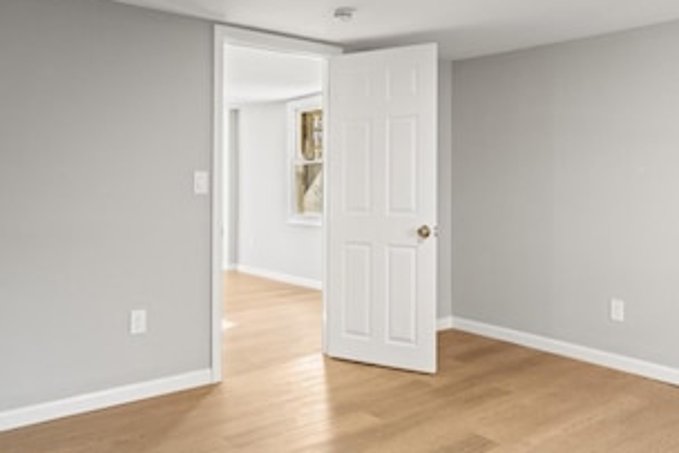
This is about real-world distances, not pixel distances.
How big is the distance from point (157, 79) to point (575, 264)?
297cm

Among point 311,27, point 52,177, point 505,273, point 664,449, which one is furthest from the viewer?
point 505,273

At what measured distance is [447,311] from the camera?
17.0 ft

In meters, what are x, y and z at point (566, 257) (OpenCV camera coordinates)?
(1.61, 0.21, 4.31)

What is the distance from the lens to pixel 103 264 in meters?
3.56

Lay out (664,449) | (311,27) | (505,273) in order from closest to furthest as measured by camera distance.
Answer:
(664,449), (311,27), (505,273)

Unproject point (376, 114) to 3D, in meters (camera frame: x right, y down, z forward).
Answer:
(0.27, -0.77, 4.22)

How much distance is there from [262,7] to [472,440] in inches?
100

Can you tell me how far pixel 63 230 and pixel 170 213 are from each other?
58 centimetres

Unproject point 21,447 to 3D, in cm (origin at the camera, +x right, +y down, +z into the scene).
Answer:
(-144, 100, 311)

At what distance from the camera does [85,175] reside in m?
3.47

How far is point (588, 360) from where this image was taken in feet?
13.7

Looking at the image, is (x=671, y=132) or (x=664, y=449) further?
(x=671, y=132)

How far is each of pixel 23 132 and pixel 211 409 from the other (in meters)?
1.73

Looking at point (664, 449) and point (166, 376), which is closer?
point (664, 449)

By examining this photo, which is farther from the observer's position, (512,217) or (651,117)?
(512,217)

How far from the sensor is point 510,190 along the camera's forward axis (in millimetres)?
4651

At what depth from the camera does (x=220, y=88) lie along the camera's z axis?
389cm

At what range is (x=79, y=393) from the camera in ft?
11.6

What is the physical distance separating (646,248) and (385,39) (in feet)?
7.35

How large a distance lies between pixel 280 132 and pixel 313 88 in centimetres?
109

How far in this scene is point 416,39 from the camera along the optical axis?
168 inches

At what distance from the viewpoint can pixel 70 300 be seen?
3.47 meters
